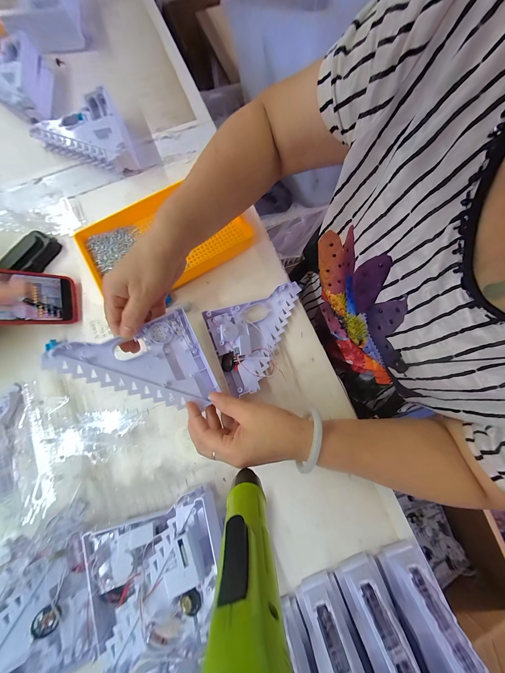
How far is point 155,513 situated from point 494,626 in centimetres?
84.8

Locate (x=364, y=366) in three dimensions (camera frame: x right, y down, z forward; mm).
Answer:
(191, 50, 368)

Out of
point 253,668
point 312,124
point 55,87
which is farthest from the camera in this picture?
point 55,87

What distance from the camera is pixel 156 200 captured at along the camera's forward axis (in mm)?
355

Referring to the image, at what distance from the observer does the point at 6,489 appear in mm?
275

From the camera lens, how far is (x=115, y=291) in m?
0.236

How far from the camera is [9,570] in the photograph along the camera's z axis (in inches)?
9.66

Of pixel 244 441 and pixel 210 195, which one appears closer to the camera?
pixel 244 441

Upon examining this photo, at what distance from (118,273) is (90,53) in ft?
2.006

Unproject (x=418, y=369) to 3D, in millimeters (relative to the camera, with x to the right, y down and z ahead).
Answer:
(176, 35, 230)

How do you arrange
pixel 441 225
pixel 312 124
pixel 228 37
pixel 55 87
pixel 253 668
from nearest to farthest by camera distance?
pixel 253 668
pixel 441 225
pixel 312 124
pixel 55 87
pixel 228 37

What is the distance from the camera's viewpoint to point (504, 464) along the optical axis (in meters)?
0.198

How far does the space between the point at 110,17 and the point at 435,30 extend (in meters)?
0.723

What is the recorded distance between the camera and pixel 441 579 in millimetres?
596

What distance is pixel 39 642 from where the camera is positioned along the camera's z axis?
24.0 cm

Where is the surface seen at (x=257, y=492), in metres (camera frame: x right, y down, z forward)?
(0.004, 0.131, 0.181)

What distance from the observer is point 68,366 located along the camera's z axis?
0.241 m

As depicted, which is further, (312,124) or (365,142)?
(312,124)

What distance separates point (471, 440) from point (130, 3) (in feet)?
3.278

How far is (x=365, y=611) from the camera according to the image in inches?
9.48

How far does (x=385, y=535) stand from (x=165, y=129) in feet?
2.528

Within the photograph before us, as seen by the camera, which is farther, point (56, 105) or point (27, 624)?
point (56, 105)

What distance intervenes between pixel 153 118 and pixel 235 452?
608mm
